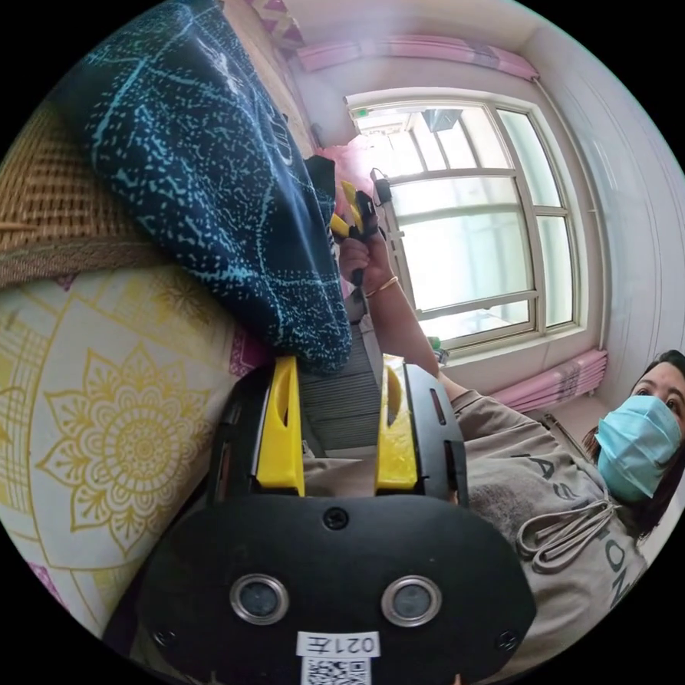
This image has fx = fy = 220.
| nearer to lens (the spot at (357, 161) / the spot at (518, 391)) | the spot at (357, 161) |
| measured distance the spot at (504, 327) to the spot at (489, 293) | 0.31 metres |
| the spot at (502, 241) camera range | 1.29 metres |
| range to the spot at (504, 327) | 1.49 metres |
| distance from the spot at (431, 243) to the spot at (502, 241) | 0.60 metres |
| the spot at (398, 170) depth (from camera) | 1.24 metres |
